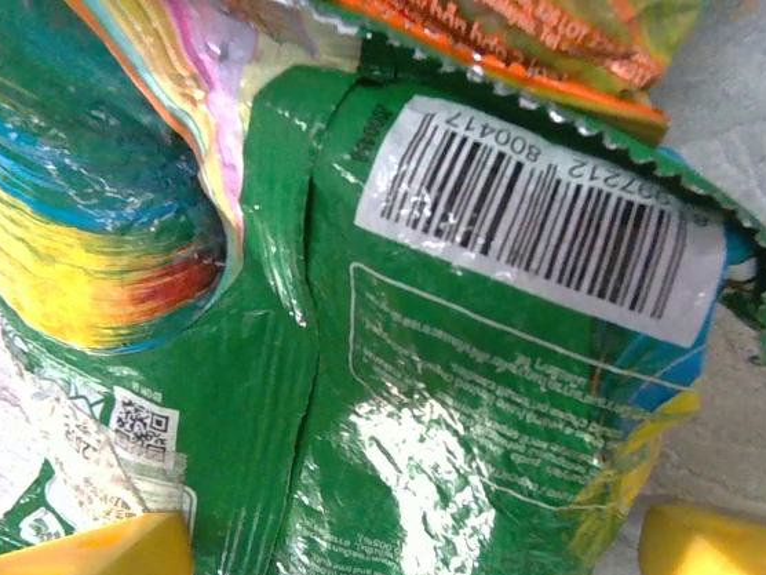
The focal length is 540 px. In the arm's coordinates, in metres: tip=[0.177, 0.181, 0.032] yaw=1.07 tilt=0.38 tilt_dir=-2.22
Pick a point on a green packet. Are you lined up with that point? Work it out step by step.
Green packet: pixel (449, 355)
Going straight down, the gripper lands at: (415, 535)
Offset right in the image ≈ 0.010 m
Offset up in the image ≈ 0.042 m
Image right, in the arm's axes = (cos(yaw), sin(yaw)) = (cos(1.07), sin(1.07)) = (0.480, 0.877)
Image up, in the arm's axes = (-sin(yaw), cos(yaw)) = (-0.877, 0.480)
Move = offset right · image right + offset up · image up = 0.010 · (0.480, 0.877) + 0.042 · (-0.877, 0.480) = (-0.032, 0.029) m
New position = tip + move = (0.177, 0.181) + (-0.032, 0.029) = (0.145, 0.210) m
Distance to move = √((-0.032)² + 0.029²) = 0.043 m
Lined up (within 0.02 m)? 0.043 ≥ 0.02, so no
